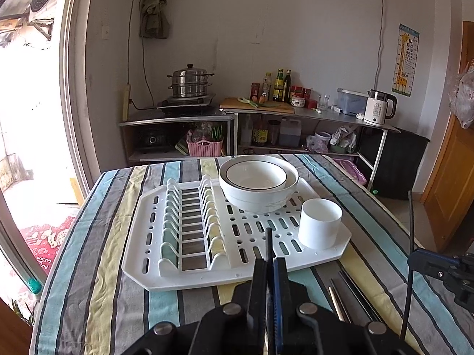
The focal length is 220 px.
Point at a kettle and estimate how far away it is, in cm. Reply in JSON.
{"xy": [379, 106], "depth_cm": 120.8}
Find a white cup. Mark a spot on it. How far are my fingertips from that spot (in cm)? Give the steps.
Where the fingertips would meet: at (268, 264), depth ≈ 13.1 cm
White cup: at (320, 223), depth ≈ 33.5 cm
Forward = object depth - fingertip depth = 33.5 - 13.1 = 20.4 cm
Right of the fingertips ≈ 7.9 cm
Down from the fingertips ≈ -0.9 cm
Distance = √(forward² + right² + down²) = √(20.4² + 7.9² + (-0.9)²) = 21.9 cm
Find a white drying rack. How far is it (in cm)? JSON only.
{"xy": [184, 276], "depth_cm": 29.4}
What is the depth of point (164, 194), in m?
0.47
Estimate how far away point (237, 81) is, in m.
1.46
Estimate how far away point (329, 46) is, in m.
1.33
